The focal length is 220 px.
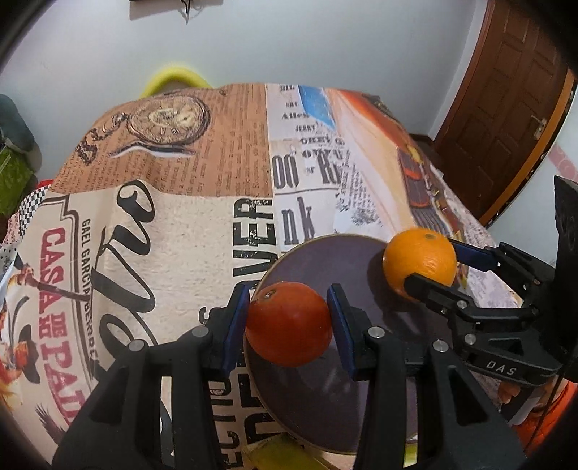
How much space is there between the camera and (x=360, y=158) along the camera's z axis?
0.28 m

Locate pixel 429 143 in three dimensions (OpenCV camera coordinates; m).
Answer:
(1.353, -0.862, 1.717)

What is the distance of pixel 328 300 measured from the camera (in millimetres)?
112

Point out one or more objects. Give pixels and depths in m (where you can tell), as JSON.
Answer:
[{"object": "yellow fruit", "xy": [278, 457]}, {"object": "orange", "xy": [419, 266], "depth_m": 0.138}, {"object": "dark round plate", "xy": [318, 409], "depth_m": 0.115}, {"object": "red-orange fruit", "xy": [288, 324], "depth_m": 0.096}, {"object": "brown door", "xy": [506, 109]}, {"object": "printed newspaper-pattern cloth", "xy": [173, 224], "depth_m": 0.196}]

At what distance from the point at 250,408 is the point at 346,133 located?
35.2cm

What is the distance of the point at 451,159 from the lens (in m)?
1.54

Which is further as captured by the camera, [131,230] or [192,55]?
[192,55]

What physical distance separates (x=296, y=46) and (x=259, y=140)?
949 mm

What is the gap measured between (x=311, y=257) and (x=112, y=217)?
0.635 ft

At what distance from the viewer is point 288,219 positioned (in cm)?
22.8

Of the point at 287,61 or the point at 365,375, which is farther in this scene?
the point at 287,61

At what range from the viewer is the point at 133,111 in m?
0.24

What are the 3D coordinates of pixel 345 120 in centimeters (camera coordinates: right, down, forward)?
(9.1, -18.4, 32.3)

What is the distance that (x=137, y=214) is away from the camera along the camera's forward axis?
0.568 feet

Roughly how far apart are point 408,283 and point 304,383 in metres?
0.10

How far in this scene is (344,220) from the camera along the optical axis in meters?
0.23

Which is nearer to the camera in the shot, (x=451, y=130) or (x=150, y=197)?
(x=150, y=197)

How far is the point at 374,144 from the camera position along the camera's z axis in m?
0.30
